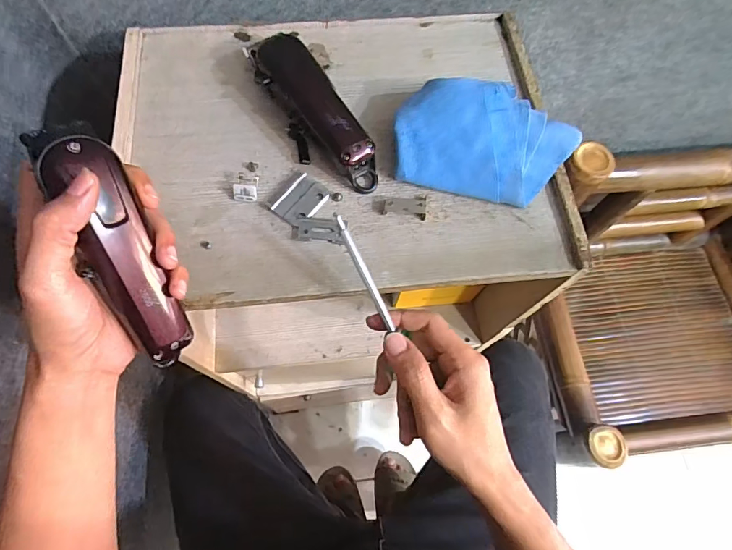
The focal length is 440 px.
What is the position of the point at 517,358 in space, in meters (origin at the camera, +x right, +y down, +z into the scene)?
(0.248, 0.137, 0.712)

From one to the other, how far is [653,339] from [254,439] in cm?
84.9

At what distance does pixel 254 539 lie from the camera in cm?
54.9

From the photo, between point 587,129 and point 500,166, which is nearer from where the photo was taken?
point 500,166

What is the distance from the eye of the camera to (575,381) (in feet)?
2.564

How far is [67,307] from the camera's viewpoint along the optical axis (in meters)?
0.244

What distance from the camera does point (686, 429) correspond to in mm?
892

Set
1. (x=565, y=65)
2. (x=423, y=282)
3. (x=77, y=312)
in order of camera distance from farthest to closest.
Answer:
(x=565, y=65) → (x=423, y=282) → (x=77, y=312)

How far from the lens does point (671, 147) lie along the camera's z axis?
30.15 inches

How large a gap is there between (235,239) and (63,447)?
0.605ft

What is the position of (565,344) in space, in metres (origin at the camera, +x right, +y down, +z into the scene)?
(0.368, 0.128, 0.804)

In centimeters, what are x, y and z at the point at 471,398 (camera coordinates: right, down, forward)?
(7.4, 8.6, 30.5)

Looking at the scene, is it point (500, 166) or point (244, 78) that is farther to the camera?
point (244, 78)

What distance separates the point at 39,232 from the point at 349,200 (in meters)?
0.224

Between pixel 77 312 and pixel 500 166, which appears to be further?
pixel 500 166

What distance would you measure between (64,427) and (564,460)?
77.1cm

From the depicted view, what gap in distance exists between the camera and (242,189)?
0.372 m

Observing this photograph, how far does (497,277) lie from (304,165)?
195 millimetres

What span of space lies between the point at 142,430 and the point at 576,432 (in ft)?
2.393

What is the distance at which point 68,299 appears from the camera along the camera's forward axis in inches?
9.54

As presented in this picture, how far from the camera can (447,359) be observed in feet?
1.058

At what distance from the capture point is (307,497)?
0.618 meters

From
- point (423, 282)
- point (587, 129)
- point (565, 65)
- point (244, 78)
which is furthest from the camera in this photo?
point (587, 129)
